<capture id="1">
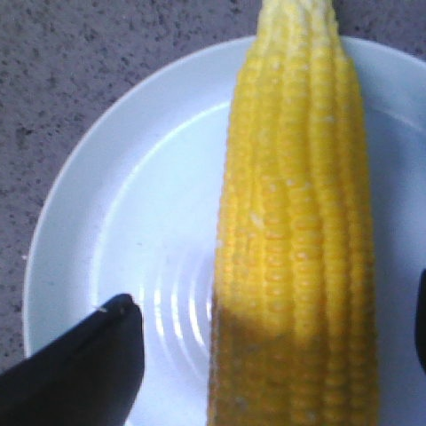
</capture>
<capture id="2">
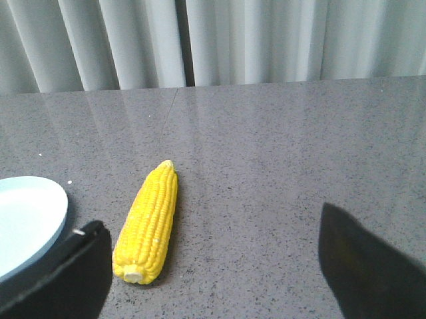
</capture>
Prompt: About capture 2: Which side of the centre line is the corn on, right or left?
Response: left

